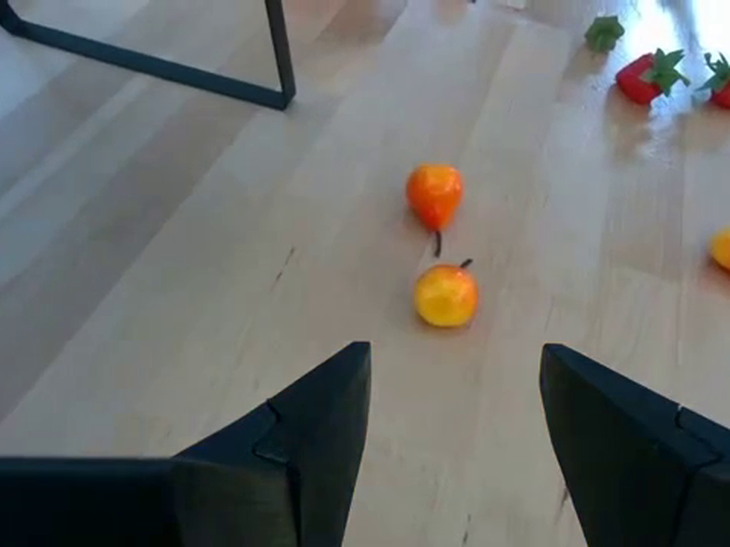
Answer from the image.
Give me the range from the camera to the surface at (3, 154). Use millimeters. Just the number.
313
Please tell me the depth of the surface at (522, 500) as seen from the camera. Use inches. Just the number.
7.9
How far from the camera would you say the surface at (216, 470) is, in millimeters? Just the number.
41
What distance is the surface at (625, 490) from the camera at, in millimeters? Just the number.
68
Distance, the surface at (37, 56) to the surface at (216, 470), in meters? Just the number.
0.426
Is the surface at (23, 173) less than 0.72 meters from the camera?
Yes.
